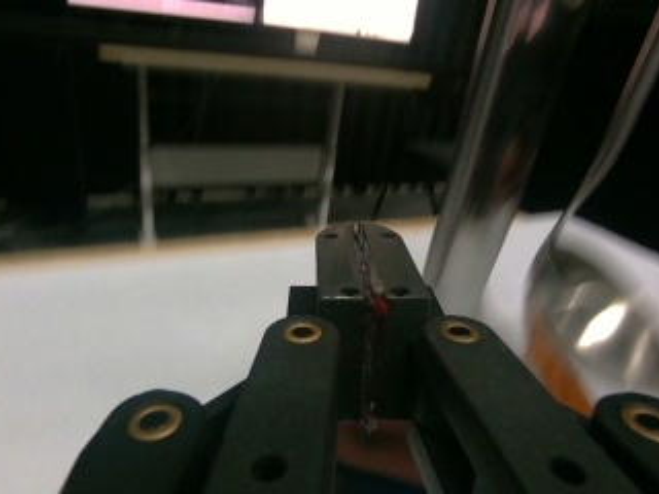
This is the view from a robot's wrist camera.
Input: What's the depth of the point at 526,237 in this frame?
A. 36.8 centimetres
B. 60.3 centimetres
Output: B.
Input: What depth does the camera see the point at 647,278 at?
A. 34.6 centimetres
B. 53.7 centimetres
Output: B.
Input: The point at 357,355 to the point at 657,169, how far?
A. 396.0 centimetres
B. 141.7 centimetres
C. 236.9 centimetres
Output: B.
